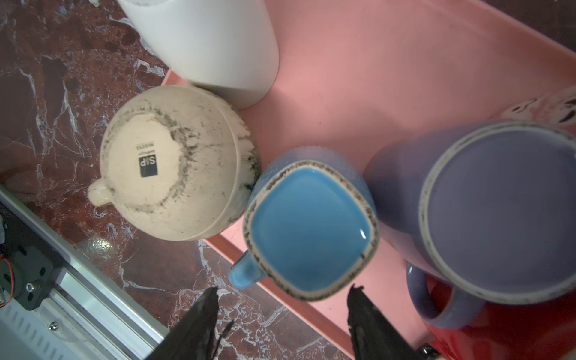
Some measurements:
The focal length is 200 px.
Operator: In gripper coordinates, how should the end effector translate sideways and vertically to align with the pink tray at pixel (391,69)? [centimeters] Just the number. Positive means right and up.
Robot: [9.0, 9.1]
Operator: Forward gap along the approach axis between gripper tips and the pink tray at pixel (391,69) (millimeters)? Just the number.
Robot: 129
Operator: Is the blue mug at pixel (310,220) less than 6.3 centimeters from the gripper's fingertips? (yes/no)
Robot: yes
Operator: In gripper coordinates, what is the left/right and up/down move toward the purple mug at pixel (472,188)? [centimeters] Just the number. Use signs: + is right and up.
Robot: [8.4, 4.6]
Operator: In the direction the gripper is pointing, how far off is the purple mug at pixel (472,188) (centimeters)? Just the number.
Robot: 1.6
